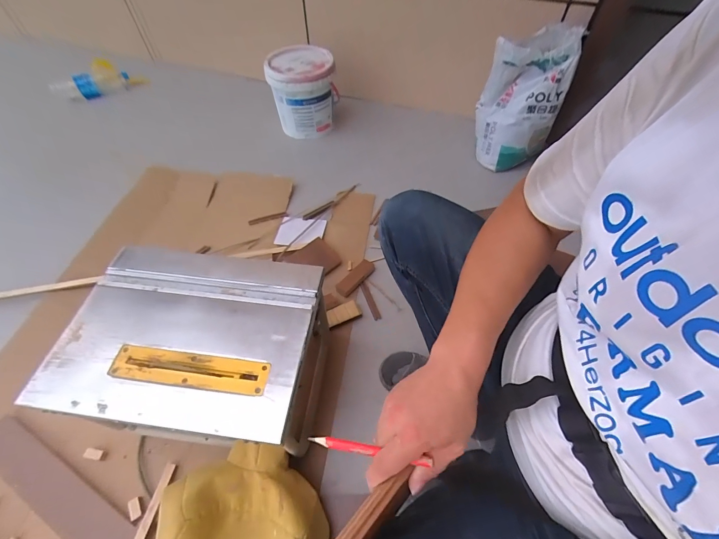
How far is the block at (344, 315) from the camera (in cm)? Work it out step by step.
Opposite edges: (327, 321), (360, 308)
True size ≈ 9.2 cm
Size in pixels = sqrt((360 - 327)^2 + (321 - 308)^2) = 35 px
Focal length ≈ 340 px
Distance = focal length * true size / size in pixels = 340 * 9.2 / 35 = 89.4 cm
